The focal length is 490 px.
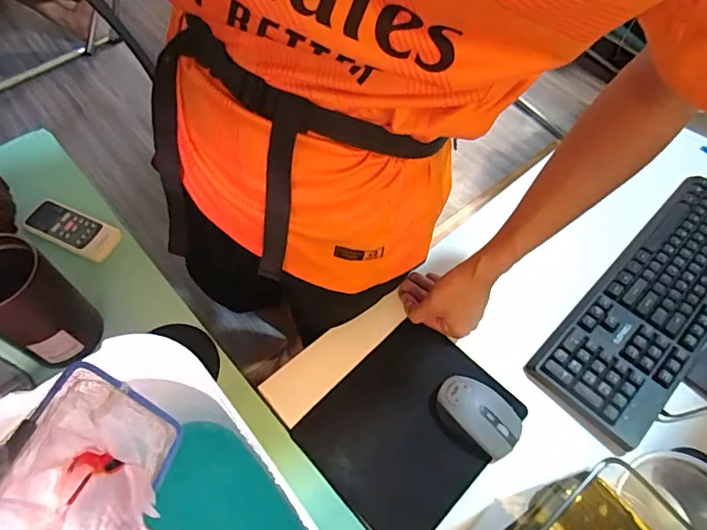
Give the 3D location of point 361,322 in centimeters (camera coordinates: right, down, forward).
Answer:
(1.0, 7.3, 61.7)

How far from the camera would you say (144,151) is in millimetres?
1815

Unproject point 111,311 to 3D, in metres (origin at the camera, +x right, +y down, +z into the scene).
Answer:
(-0.322, 0.062, 0.646)

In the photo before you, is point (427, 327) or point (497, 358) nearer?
point (427, 327)

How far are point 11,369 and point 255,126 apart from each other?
415mm

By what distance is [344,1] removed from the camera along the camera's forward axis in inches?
11.25

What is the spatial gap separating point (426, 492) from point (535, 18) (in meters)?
0.460

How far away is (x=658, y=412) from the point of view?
54.8 cm

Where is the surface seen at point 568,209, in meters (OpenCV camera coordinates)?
(0.207, -0.054, 0.468)

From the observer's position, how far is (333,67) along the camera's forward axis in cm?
33.4

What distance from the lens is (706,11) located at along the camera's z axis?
0.255m

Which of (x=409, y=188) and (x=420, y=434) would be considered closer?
(x=409, y=188)

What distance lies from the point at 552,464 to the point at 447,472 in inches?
9.04

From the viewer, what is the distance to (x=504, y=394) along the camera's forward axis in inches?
22.19

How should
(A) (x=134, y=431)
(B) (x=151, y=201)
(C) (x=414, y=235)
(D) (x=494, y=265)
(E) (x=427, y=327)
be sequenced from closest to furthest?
(A) (x=134, y=431)
(C) (x=414, y=235)
(D) (x=494, y=265)
(E) (x=427, y=327)
(B) (x=151, y=201)

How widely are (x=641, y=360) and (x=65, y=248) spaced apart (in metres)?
0.740

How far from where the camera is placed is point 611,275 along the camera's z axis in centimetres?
65.0

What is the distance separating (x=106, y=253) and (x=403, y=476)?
0.474 m

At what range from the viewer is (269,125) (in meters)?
0.379

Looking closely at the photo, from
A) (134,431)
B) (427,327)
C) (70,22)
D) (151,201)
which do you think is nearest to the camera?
(134,431)

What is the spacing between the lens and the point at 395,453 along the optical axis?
0.541 m

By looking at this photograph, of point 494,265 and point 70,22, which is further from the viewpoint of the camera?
point 70,22

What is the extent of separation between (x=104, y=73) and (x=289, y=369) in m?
1.894
